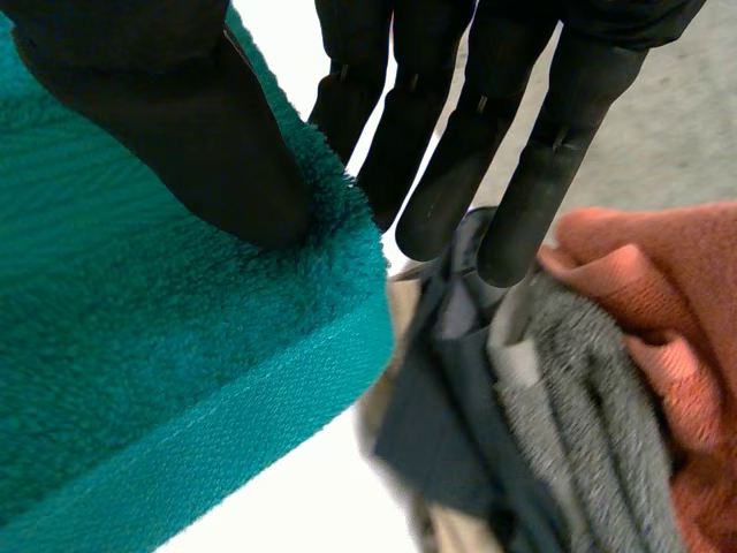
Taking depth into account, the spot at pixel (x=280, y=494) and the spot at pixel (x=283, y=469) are 11 millimeters apart.
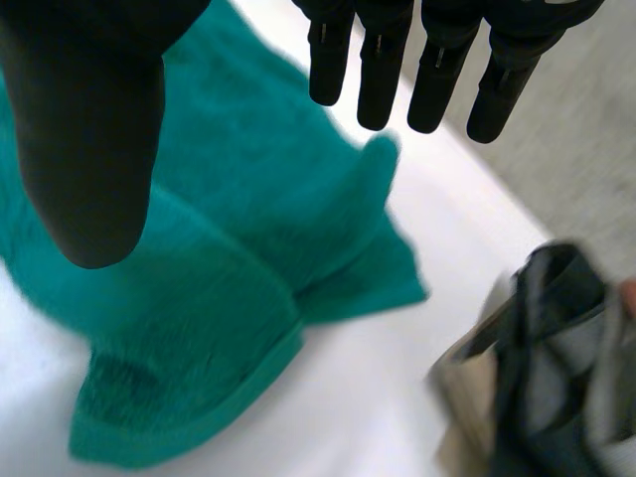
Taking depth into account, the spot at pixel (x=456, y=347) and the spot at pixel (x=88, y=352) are 265 millimeters apart.
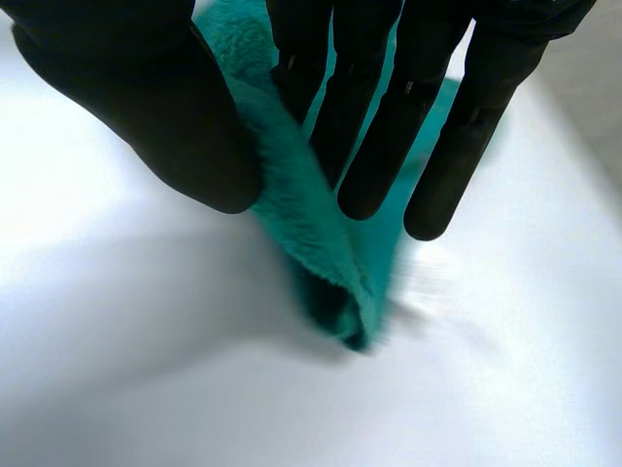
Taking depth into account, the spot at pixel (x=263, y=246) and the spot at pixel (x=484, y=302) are 228 millimeters apart.
